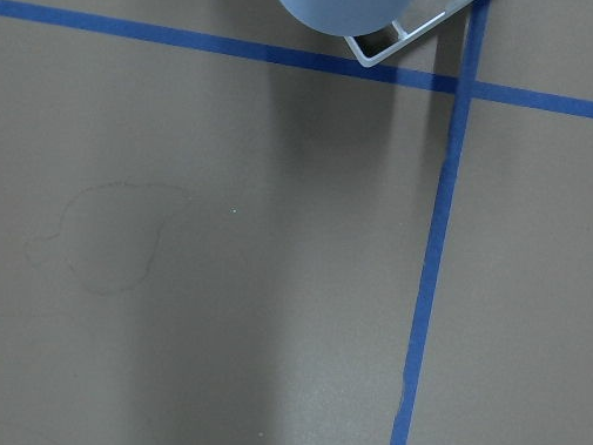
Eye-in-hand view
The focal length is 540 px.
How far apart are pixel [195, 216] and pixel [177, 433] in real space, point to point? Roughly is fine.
~14 cm
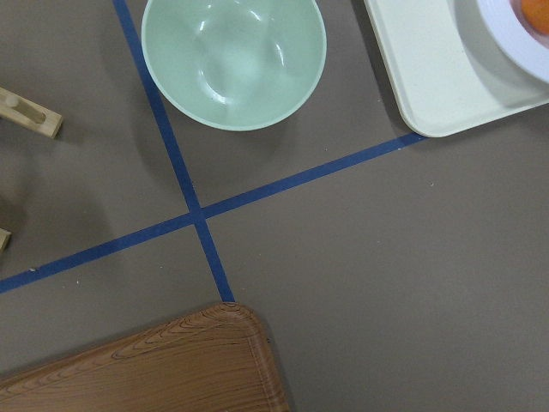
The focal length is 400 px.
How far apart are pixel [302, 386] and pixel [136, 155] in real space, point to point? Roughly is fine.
~24 cm
